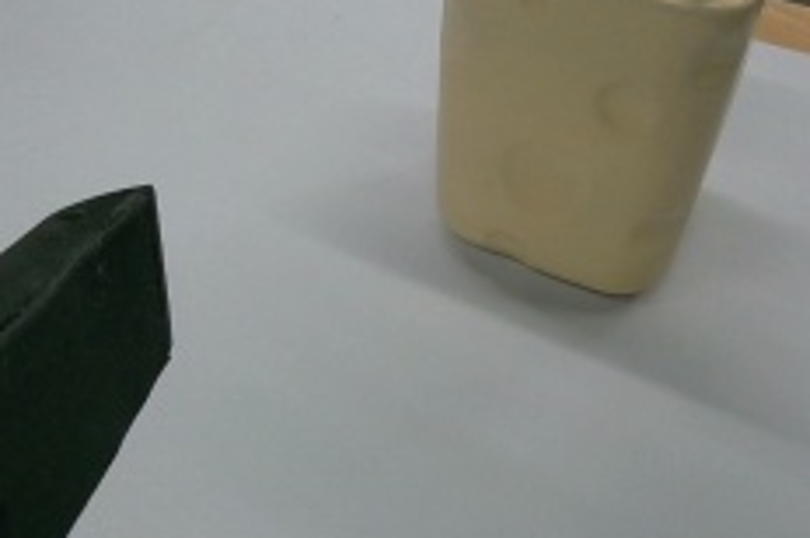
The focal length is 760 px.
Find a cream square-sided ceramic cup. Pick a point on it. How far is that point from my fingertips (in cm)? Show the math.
Where the fingertips would meet: pixel (491, 214), depth ≈ 11.2 cm
Cream square-sided ceramic cup: pixel (595, 57), depth ≈ 18.7 cm
Forward = object depth − fingertip depth = 18.7 − 11.2 = 7.5 cm
Right of the fingertips ≈ 3.1 cm
Down from the fingertips ≈ -3.4 cm
Distance = √(forward² + right² + down²) = √(7.5² + 3.1² + (-3.4)²) = 8.8 cm
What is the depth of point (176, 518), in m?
0.187
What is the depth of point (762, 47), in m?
0.368
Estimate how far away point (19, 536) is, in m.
0.063
